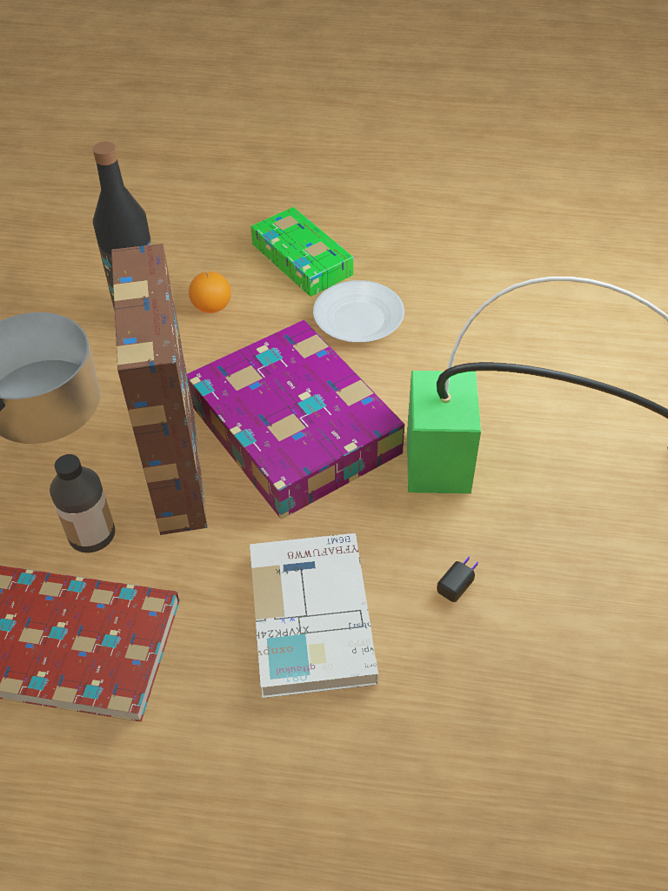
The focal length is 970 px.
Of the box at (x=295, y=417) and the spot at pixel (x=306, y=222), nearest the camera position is the box at (x=295, y=417).
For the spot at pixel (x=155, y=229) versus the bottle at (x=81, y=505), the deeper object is the spot at pixel (x=155, y=229).
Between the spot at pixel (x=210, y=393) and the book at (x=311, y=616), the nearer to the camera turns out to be the book at (x=311, y=616).
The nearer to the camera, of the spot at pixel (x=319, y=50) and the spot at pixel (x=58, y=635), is the spot at pixel (x=58, y=635).
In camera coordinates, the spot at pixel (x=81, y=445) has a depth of 1.36 m.
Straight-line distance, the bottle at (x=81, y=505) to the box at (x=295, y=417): 0.31 m.
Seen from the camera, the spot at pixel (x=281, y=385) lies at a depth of 1.34 m.
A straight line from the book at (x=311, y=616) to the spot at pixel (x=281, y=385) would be 0.35 m long.
